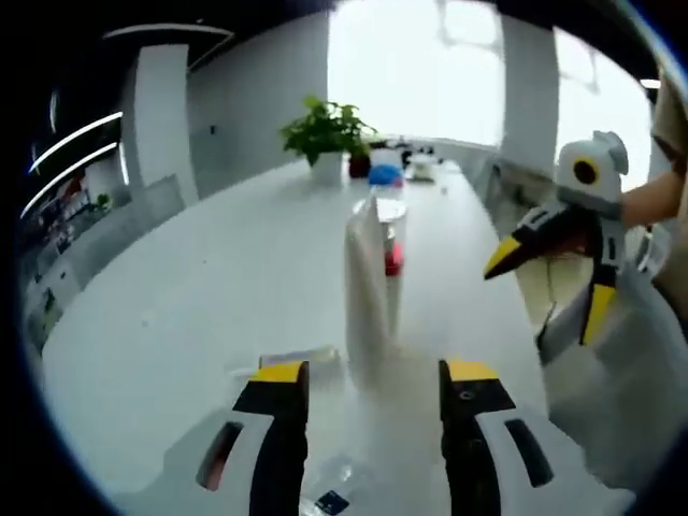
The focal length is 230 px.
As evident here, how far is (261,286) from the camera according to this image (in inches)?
13.47

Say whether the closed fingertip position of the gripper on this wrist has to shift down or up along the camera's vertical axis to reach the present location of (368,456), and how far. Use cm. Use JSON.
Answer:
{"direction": "down", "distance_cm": 11.8}

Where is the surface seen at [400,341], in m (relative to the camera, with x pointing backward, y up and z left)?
(-0.260, -0.091, -0.041)

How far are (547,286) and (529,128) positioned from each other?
147.9cm

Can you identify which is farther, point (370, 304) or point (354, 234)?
point (370, 304)

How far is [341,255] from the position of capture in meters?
0.419

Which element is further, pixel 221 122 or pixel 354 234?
pixel 221 122

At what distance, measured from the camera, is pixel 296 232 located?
50.1cm

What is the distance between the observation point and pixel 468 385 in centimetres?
7.8

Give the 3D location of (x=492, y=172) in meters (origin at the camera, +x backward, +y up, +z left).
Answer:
(-1.782, 0.865, -1.187)

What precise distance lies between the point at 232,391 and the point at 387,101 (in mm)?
2328

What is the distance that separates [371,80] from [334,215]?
1957mm

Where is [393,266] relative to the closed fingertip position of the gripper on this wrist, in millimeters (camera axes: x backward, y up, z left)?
(-46, 49, -23)

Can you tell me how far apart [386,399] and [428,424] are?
0.164 feet

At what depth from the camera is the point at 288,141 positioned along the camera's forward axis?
0.773 metres

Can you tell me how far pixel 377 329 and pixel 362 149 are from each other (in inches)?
34.53

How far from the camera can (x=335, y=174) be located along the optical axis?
2.807ft

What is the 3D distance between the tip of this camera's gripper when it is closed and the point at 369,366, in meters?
0.039

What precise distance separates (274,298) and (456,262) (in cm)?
31.7

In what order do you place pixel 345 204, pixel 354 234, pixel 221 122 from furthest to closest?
pixel 221 122 → pixel 345 204 → pixel 354 234

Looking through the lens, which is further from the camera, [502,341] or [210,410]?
[502,341]

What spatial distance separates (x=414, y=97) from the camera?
5.517 feet

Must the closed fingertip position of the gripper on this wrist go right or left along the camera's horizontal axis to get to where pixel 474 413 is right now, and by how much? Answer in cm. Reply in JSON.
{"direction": "right", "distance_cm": 4.0}

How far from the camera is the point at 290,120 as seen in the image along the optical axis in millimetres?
1988

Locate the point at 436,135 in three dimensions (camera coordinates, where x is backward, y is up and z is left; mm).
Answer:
(-1855, 1226, -673)

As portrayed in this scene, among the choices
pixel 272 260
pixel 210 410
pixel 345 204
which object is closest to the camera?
pixel 210 410

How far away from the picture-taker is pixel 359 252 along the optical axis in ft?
0.319
